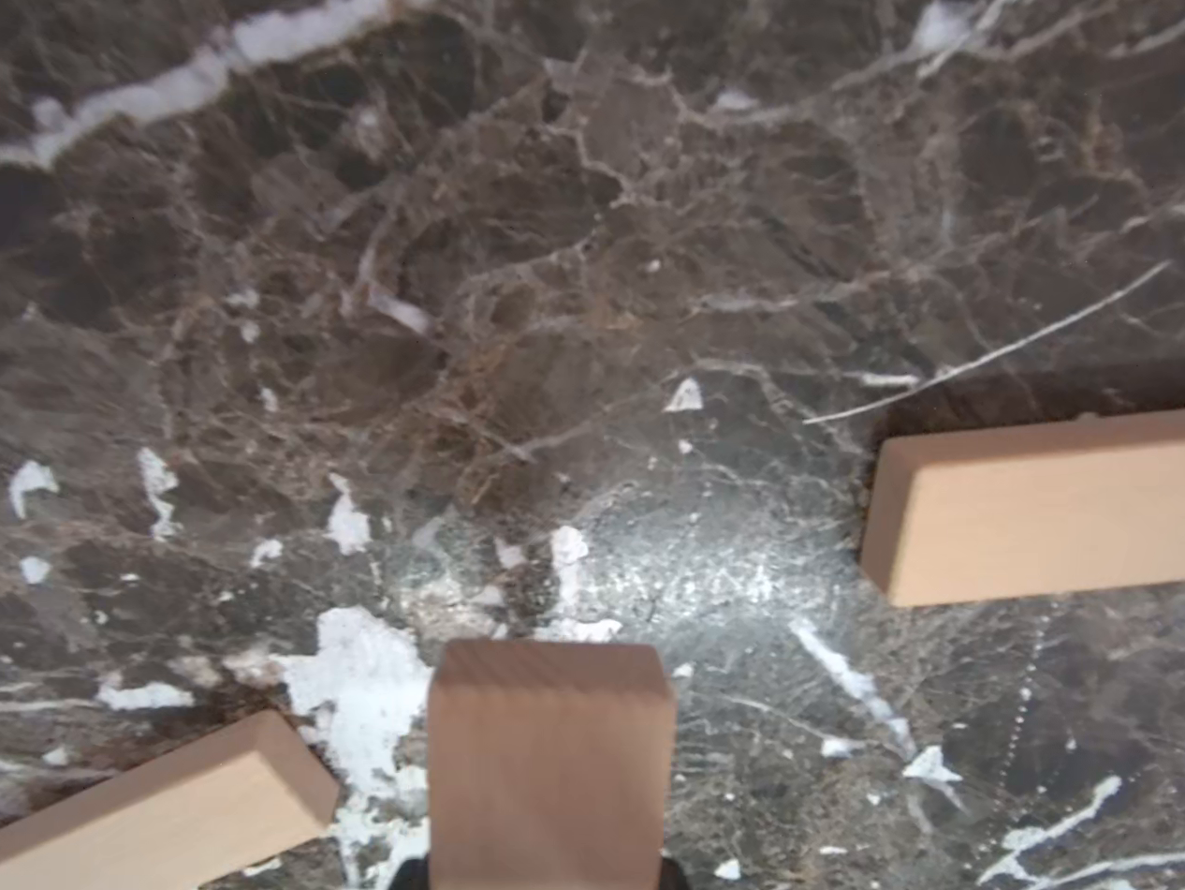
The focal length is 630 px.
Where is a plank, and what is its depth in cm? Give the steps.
Location: (568, 738)
Endpoints: (430, 870), (658, 870)
Size in pixels = 658 - 430 = 228 px
True size ≈ 3.0 cm
Distance = focal length · true size / size in pixels = 630 · 3.0 / 228 = 8.3 cm
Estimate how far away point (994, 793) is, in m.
0.170
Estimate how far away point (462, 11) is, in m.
0.093
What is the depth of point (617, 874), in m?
0.081
